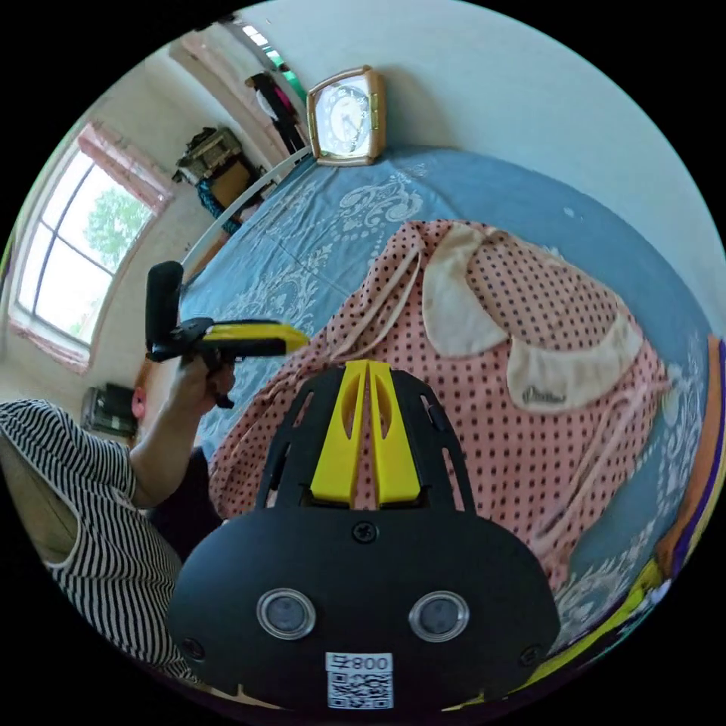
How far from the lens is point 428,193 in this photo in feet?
1.467

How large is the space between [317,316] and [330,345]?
0.108 m

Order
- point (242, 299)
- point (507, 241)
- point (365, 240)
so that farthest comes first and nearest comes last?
point (242, 299) → point (365, 240) → point (507, 241)

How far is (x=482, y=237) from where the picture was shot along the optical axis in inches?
13.14

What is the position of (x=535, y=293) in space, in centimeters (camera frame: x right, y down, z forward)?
(29.8, -13.3, 28.8)

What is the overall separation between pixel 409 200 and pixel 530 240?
0.335 metres

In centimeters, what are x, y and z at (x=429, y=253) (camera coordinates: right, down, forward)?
(12.3, -22.4, 36.8)

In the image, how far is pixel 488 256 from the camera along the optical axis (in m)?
0.337

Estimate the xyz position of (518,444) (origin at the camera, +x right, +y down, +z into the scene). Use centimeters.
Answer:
(21.5, 10.6, 24.3)

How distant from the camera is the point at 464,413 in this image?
285mm

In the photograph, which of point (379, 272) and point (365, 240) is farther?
point (365, 240)

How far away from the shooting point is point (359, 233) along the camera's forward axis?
49.7cm

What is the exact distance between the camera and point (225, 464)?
393 millimetres

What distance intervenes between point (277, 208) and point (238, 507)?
1139 mm

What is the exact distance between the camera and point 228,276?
2.390ft

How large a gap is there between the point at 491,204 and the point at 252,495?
33.37 inches

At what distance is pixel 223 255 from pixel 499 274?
3.860ft

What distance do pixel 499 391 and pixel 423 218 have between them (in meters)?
0.431

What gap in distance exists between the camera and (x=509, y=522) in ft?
0.677

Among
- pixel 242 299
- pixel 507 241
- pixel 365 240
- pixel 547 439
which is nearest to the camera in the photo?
pixel 547 439

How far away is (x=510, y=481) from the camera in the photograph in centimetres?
23.0

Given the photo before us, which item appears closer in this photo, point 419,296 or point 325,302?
point 419,296

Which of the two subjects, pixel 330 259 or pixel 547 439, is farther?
pixel 330 259
